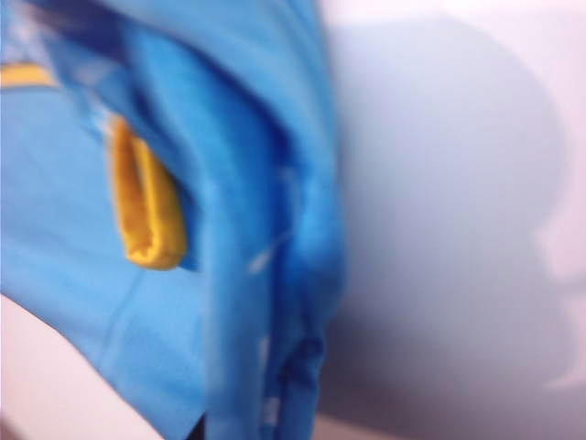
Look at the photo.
<question>dist pixel (375,27) to pixel (385,38) in cm? Leave out the unit.</question>
<answer>0.4</answer>
<question>Pixel (390,75) vs pixel (176,426): is the first one nearer the camera?</question>
<answer>Yes.</answer>
<question>Where along the depth axis is pixel (409,164), counting from the camera in cm? Leave out the unit.</question>
<answer>11.9</answer>
<question>Please tell me the depth of pixel (355,94) as seen from the camera. (in cm) Leave out the unit.</question>
<answer>12.6</answer>
<question>Quick one: depth of pixel (375,27) in cm? Leave out the unit.</question>
<answer>12.1</answer>
<question>Depth reading at pixel (399,99) in cm? Leave out the unit.</question>
<answer>11.9</answer>
<question>How far away from the viewer does pixel (385,38) sit in cm? Leave out the unit.</question>
<answer>12.0</answer>
<question>Determine the distance from pixel (355,94) to pixel (176,426). (in cm) Leave out the unit.</question>
<answer>16.0</answer>
